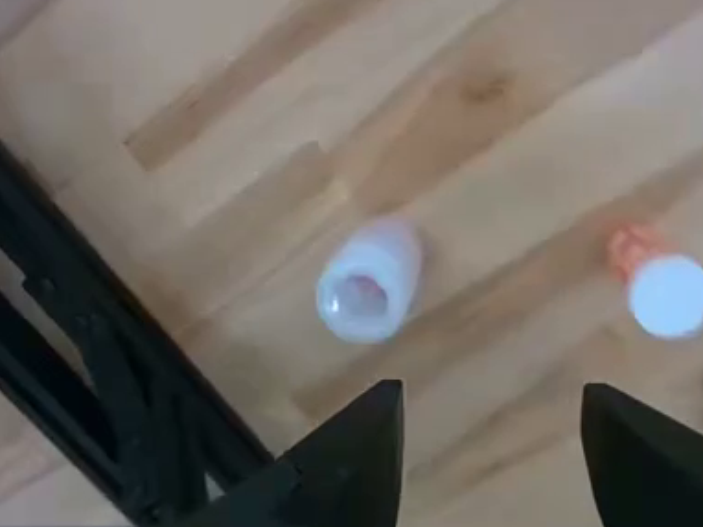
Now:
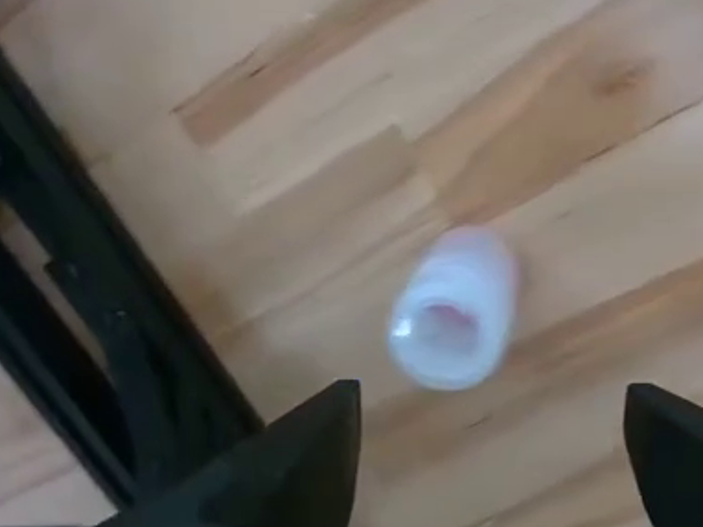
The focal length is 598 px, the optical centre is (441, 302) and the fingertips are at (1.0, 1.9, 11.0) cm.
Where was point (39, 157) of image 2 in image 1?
[10, 190]
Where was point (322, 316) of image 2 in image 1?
[268, 306]
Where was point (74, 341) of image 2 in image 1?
[51, 348]
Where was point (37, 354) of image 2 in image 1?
[19, 363]
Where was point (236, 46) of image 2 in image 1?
[172, 85]
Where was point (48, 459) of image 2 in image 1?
[32, 461]
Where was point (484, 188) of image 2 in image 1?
[390, 186]
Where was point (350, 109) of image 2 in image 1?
[273, 130]
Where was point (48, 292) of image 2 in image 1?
[24, 307]
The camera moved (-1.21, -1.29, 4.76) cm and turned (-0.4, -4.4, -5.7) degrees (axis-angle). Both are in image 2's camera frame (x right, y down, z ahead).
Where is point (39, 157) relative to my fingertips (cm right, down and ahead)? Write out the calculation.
Same point in image 1: (10, 190)
Lens distortion: small
Corrected for the turn = (10, 190) rotated by (0.4, 4.4, 5.7) degrees = (88, 153)
Shift in x = 88 - 39 = 49 px
Pixels from centre = 88 - 441 = -353 px
Depth = (focal length * move right - pixels from centre * move ahead) / shift = (598 * (-1.21) - (-353) * 4.76) / 49 = (-723.58 - (-1680.28)) / 49 = 956.7 / 49 = 19.5 cm
Right of the camera: about -13.3 cm
Down from the camera: about -4.8 cm
From the fingertips = (right, down, depth) - fingertips = (-13.3, -4.8, 19.5) - (1.0, 1.9, 11.0) = (-14.3, -6.7, 8.5) cm
If I closed now, would that point be between the fingertips? no
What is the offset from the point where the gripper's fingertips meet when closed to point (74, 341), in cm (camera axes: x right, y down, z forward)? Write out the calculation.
Same point in image 1: (51, 348)
Lens distortion: small
Corrected for the turn = (51, 348) rotated by (0.4, 4.4, 5.7) degrees = (111, 307)
Shift in x = 111 - 74 = 37 px
Pixels from centre = 111 - 441 = -330 px
Depth = (focal length * move right - pixels from centre * move ahead) / shift = (598 * (-1.21) - (-330) * 4.76) / 37 = (-723.58 - (-1570.8)) / 37 = 847.22 / 37 = 22.9 cm
Right of the camera = (x - centre x) * depth / focal length = (74 - 441) * 22.9 / 598 = -14.1 cm
Down from the camera = (y - centre y) * depth / focal length = (341 - 302) * 22.9 / 598 = 1.5 cm
From the fingertips = (right, down, depth) - fingertips = (-14.1, 1.5, 22.9) - (1.0, 1.9, 11.0) = (-15.1, -0.4, 11.9) cm
If I closed now, would that point be between the fingertips? no
